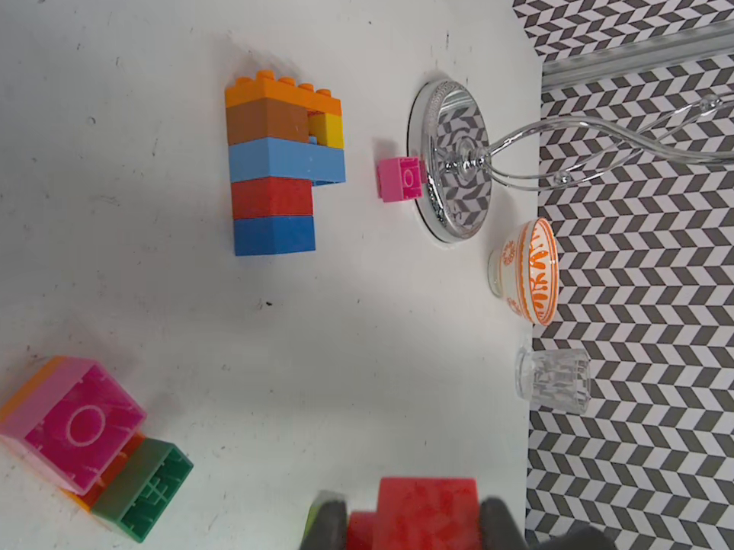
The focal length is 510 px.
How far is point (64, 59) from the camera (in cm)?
22.2
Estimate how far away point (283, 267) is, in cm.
32.9
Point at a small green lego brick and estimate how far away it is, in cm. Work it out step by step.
Location: (140, 491)
Edges: (122, 471), (168, 503)
Size in the image = √((168 - 122)² + (503 - 471)²) = 56 px
Physical size ≈ 2.3 cm
Distance = focal length · physical size / size in the image = 510 · 2.3 / 56 = 20.9 cm
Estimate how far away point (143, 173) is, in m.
0.251
